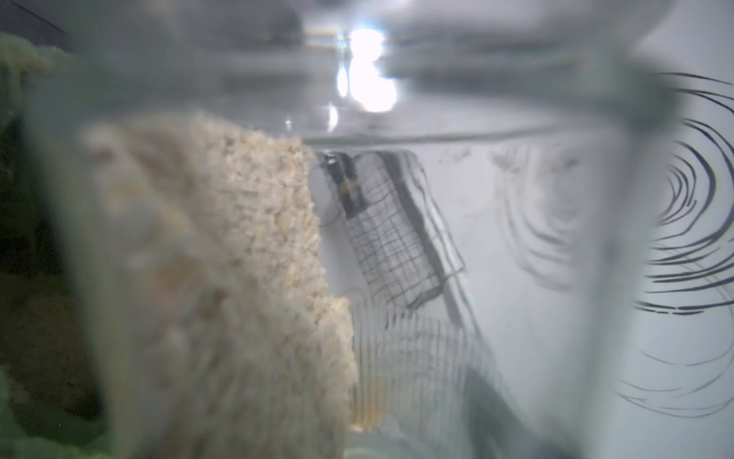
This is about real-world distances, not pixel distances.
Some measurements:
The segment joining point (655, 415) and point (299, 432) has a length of 44.9 centimeters.
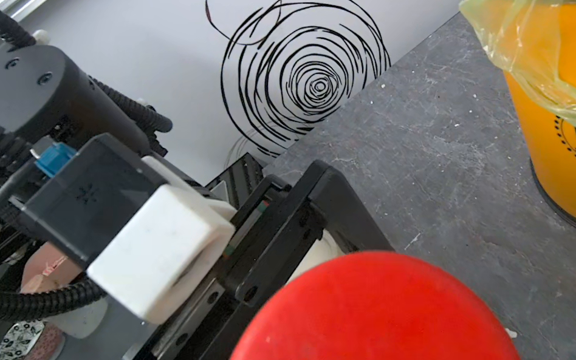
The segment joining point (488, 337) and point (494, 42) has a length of 22.2 centimeters.
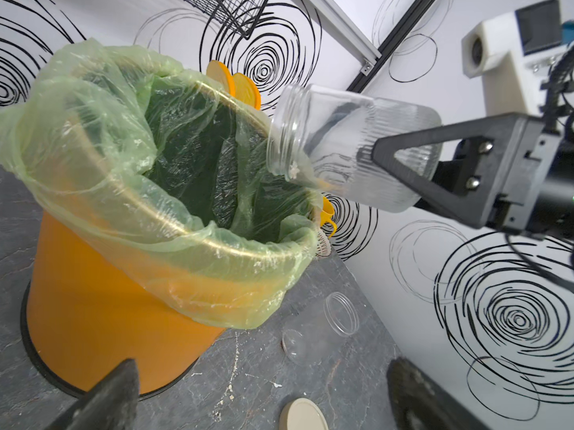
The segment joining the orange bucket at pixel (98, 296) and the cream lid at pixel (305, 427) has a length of 34.8 centimeters.
